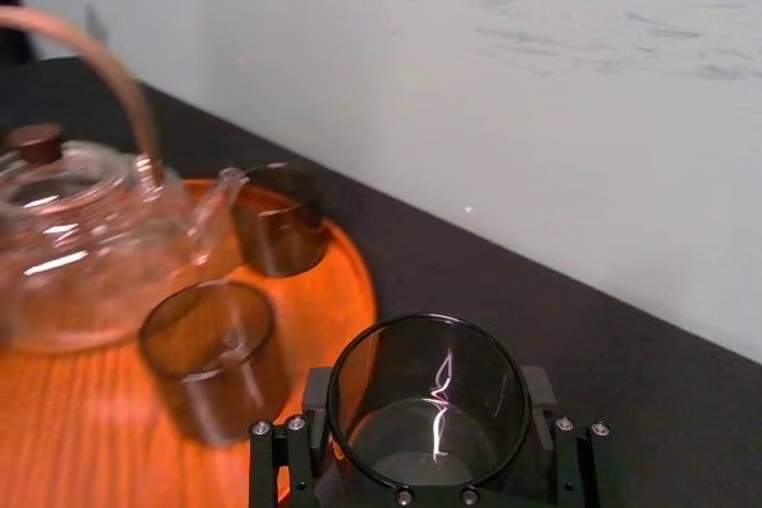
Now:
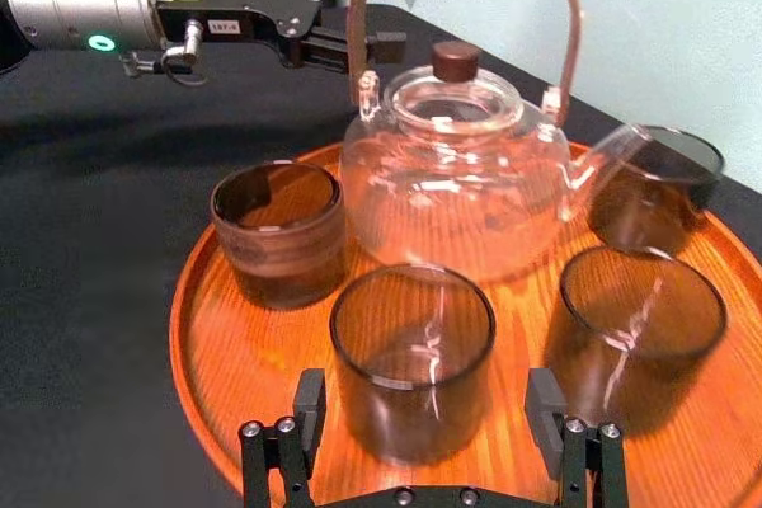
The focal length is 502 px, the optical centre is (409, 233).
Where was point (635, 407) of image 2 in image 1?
[228, 416]
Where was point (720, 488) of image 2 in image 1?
hidden
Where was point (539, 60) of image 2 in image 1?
[225, 104]
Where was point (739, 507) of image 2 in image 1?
hidden
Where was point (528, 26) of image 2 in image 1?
[207, 73]
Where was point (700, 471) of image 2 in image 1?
hidden
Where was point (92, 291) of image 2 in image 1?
out of view
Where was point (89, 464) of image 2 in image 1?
out of view
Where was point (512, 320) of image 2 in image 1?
hidden
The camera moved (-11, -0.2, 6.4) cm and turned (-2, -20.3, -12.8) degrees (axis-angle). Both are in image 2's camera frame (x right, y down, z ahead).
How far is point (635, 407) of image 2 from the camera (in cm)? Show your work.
In image 1: (228, 416)
Lens distortion: small
Without the rotation = (228, 416) rotated by (2, 20.3, 12.8) degrees = (382, 362)
Disparity in x = 382 − 635 = -253 px
Pixels from centre = 382 − 409 = -27 px
Depth = (focal length × move right − pixels from centre × move ahead) ÷ disparity = (502 × (-11) − (-27) × 6.4) ÷ (-253) = (-5522 − (-172.8)) ÷ (-253) = -5349.2 ÷ (-253) = 21.1 cm
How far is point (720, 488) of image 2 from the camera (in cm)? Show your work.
In image 1: hidden, so can't triangulate
Estimated depth ≈ 20.2 cm
